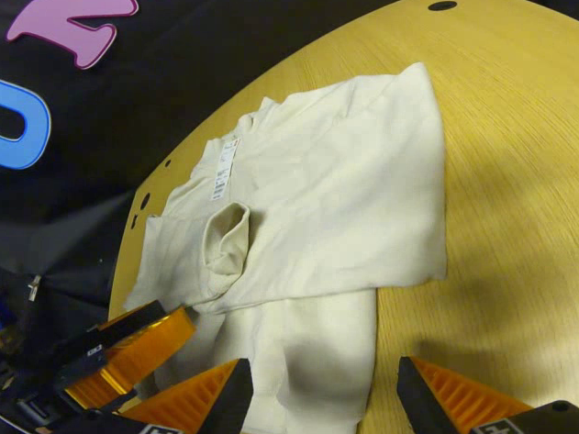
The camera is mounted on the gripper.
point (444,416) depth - 3 inches
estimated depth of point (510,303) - 5 inches
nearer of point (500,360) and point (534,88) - point (500,360)
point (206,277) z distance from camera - 12 inches
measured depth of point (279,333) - 8 inches
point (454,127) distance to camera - 8 inches
